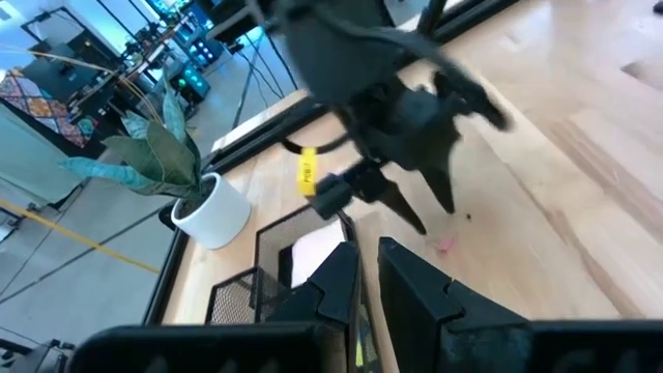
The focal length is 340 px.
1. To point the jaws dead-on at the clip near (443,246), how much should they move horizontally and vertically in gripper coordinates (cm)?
9.3 cm to the right, 10.2 cm down
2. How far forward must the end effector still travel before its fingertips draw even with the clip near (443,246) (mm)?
184 mm
